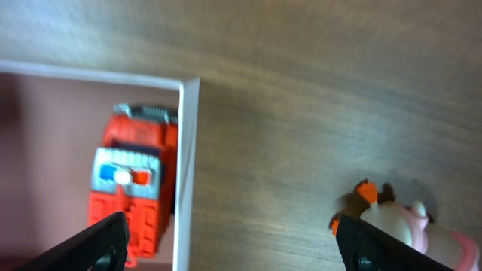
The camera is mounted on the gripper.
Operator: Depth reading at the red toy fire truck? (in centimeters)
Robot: Approx. 15.0 centimeters.
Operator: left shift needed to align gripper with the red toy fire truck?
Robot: Yes.
